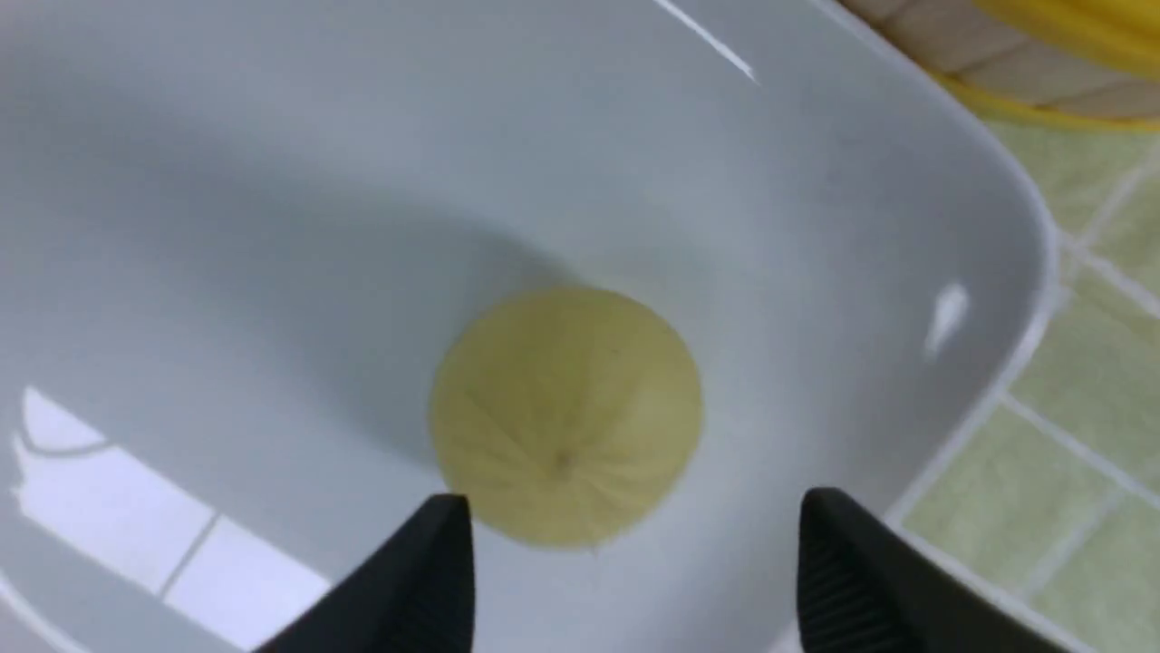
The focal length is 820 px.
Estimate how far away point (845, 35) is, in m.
0.154
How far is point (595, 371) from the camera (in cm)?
14.8
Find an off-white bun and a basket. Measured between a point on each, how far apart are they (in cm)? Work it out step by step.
Off-white bun: at (565, 395), depth ~ 14.6 cm
Basket: at (1048, 62), depth ~ 13.6 cm
Difference across the image ~ 9.8 cm
Depth difference = 14.6 - 13.6 = 1.0 cm
Distance = sqrt(difference across the image**2 + depth difference**2) = sqrt(9.8**2 + 1.0**2) = 9.9 cm
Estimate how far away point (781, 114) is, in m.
0.167
